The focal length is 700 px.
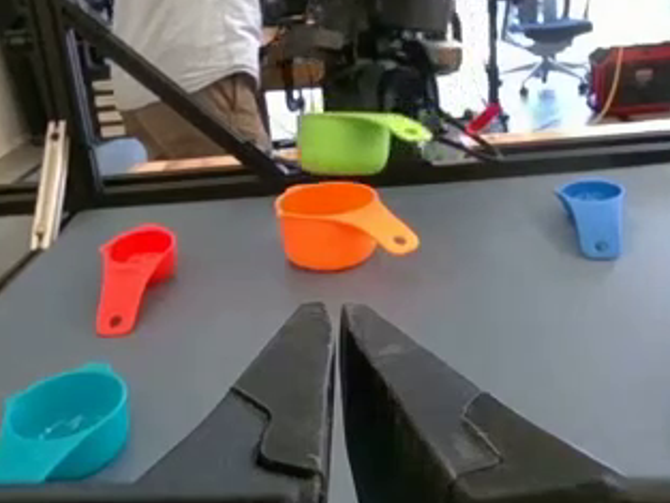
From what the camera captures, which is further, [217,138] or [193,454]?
[217,138]

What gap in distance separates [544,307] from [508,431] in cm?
47.9

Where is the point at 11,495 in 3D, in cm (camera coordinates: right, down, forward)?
(-1.6, 1.2, 3.4)

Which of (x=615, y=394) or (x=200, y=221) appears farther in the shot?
(x=200, y=221)

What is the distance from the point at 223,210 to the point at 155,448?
0.398 meters

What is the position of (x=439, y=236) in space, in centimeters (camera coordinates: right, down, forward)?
(9.6, -1.4, 65.8)

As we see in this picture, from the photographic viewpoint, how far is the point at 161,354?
0.487 m

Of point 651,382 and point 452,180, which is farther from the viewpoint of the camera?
point 452,180

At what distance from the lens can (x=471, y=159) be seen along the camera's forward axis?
2.699 ft

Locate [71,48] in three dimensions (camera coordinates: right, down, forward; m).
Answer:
(-0.293, -0.226, 0.745)

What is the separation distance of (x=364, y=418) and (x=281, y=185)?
720 mm

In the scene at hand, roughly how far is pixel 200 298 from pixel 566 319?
0.279m

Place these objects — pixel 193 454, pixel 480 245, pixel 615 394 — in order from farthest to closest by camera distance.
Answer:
1. pixel 480 245
2. pixel 615 394
3. pixel 193 454

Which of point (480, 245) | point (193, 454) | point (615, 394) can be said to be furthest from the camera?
point (480, 245)

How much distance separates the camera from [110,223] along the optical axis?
73.5cm

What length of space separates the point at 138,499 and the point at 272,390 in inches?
1.61

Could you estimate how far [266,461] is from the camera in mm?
61

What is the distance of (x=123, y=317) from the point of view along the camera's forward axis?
524mm

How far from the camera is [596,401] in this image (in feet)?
1.355

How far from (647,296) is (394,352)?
0.497m

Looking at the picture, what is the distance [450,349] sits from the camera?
47.4 centimetres

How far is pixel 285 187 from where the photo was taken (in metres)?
0.799

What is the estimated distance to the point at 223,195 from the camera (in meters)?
0.794
